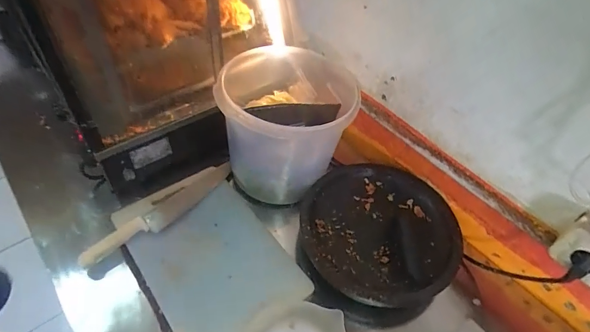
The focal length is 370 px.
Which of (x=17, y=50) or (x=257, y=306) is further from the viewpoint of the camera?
(x=17, y=50)

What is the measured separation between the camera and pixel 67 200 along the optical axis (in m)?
0.741

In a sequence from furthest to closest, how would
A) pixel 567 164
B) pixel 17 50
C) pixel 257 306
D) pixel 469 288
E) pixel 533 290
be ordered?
pixel 17 50, pixel 469 288, pixel 533 290, pixel 257 306, pixel 567 164

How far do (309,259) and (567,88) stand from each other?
45.6 cm

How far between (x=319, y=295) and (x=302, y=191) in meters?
0.196

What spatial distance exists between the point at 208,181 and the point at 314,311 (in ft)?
1.158

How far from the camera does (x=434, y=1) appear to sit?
651 millimetres

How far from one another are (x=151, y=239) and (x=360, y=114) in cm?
47.7

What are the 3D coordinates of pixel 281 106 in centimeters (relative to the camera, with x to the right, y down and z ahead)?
(-2.6, -11.3, 71.1)

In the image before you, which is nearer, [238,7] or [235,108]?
[235,108]

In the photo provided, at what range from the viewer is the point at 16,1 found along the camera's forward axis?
1.899ft

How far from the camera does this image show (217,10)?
0.614m

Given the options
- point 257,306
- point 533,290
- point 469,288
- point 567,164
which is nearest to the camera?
point 567,164

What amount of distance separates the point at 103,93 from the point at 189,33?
0.628 feet

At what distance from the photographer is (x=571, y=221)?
0.560m

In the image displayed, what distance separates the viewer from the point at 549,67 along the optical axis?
0.543 metres

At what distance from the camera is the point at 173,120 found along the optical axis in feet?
2.397

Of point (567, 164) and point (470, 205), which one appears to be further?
point (470, 205)

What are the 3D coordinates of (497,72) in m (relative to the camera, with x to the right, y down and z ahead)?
(0.337, -0.156, 0.618)

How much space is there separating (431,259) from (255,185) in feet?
1.158

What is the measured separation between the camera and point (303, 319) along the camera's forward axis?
0.574 meters

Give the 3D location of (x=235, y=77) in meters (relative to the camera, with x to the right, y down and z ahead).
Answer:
(-0.132, -0.199, 0.833)

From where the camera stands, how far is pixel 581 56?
492 mm
